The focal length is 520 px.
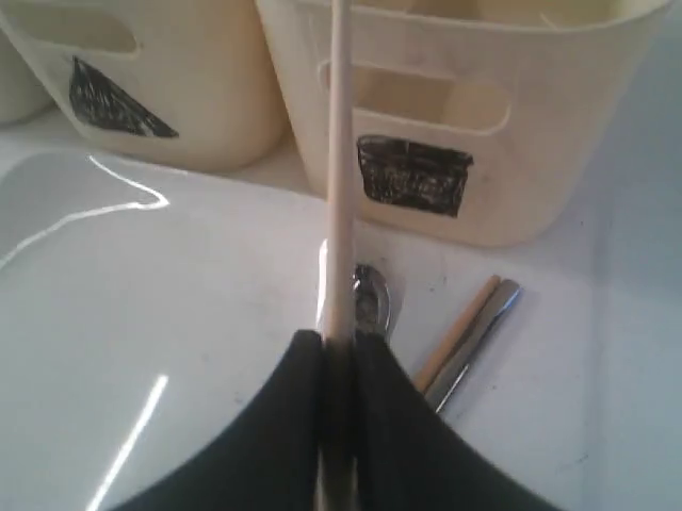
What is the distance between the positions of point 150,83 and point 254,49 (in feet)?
0.19

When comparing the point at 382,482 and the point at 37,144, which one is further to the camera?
the point at 37,144

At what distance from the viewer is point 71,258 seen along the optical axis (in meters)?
0.31

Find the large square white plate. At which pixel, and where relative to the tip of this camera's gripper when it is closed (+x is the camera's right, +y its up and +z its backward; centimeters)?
[159,277], offset (-10.2, 0.8, -17.8)

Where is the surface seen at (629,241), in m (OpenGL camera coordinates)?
(0.159, -0.004, -0.291)

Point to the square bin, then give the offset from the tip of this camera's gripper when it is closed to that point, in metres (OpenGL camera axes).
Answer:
(534,137), offset (0.079, 0.071, -0.093)

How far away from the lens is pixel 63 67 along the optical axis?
291mm

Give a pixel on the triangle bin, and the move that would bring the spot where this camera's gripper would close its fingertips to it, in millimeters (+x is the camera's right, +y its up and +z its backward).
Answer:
(159, 65), offset (-90, 117, -146)

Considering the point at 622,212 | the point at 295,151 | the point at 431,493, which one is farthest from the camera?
the point at 295,151

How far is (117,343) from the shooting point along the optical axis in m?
0.28

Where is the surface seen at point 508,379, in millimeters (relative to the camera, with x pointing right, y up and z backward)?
(81, -70, -253)

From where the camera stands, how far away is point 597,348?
0.26 metres

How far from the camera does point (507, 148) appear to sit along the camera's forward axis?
0.22 metres

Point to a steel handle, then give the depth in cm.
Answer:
(481, 331), 26.5 cm

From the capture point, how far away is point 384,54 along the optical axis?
0.652ft

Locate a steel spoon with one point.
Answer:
(371, 297)

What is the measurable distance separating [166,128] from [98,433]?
0.17 meters

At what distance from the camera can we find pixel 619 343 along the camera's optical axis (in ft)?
0.85

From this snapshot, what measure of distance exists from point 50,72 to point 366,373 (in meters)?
0.29

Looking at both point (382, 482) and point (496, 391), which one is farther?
point (496, 391)

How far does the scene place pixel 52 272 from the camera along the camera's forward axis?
1.006ft

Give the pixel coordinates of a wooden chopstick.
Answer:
(342, 161)
